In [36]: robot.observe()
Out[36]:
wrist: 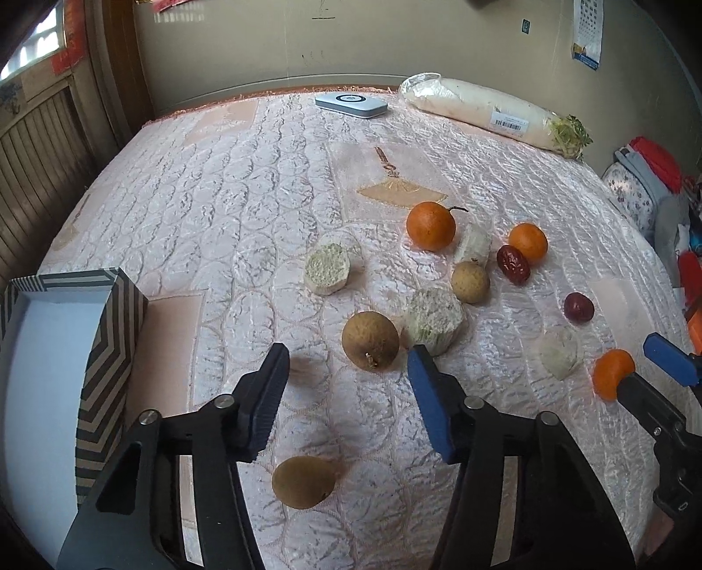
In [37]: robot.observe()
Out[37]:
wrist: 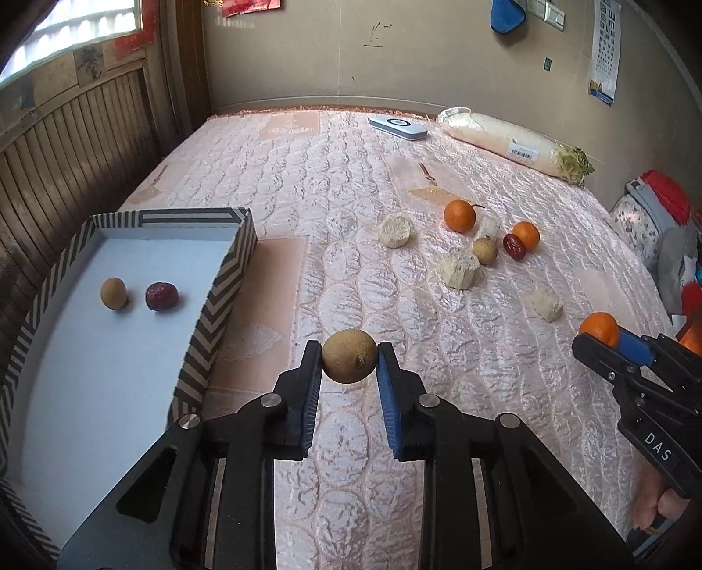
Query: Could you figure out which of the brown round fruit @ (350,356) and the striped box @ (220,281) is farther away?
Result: The striped box
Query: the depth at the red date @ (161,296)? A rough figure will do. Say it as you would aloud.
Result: Seventeen centimetres
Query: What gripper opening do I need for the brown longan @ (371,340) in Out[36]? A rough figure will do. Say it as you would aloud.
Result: Three centimetres
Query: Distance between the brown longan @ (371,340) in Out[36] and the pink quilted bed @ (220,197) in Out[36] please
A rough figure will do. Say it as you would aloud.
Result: Eighteen centimetres
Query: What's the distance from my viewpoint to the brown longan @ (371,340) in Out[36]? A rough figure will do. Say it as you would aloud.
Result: Eleven centimetres
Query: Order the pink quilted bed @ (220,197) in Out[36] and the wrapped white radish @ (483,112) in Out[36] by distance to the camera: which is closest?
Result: The pink quilted bed
